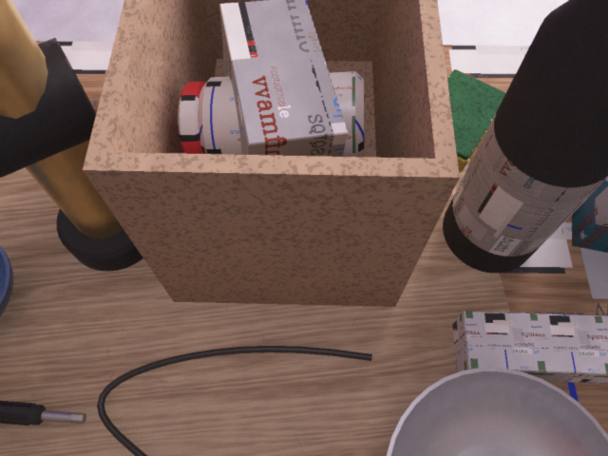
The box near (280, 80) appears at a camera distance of 36 cm.
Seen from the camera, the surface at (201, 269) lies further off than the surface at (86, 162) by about 12 cm.
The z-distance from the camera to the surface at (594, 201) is 48 cm.
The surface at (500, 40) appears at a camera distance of 166 cm.
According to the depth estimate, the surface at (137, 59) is 33 cm from the camera.
